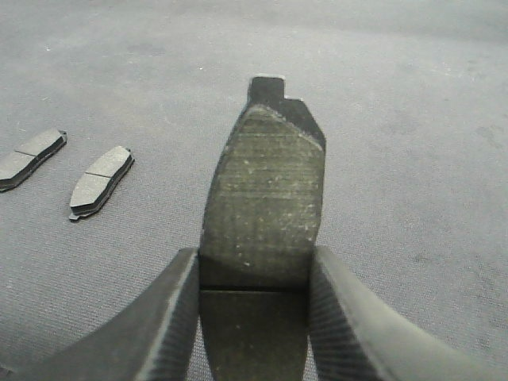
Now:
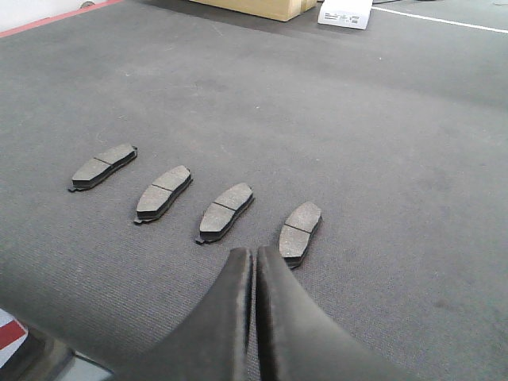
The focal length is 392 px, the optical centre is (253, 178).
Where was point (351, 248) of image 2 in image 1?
hidden
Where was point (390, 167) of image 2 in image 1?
[351, 116]
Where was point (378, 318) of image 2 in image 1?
hidden
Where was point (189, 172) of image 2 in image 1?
[129, 152]
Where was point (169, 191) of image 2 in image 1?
[107, 178]
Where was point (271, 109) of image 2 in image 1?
[216, 68]
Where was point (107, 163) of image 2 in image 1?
[31, 155]
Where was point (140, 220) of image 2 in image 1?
[76, 216]
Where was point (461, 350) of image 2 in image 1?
[446, 305]
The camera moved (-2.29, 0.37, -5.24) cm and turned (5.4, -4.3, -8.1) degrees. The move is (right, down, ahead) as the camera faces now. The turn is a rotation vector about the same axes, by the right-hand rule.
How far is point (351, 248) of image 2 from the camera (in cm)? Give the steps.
Same point in image 1: hidden, so can't triangulate
Depth by eye ~ 44.9 cm
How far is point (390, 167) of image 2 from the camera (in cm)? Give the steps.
Same point in image 1: (351, 116)
Lens distortion: small
With the camera's turn undone = (351, 116) rotated by (-5.4, 4.3, 8.1) degrees = (387, 169)
Parallax in x = 387 - 390 = -3 px, too small to triangulate
Depth by eye ~ 58.4 cm
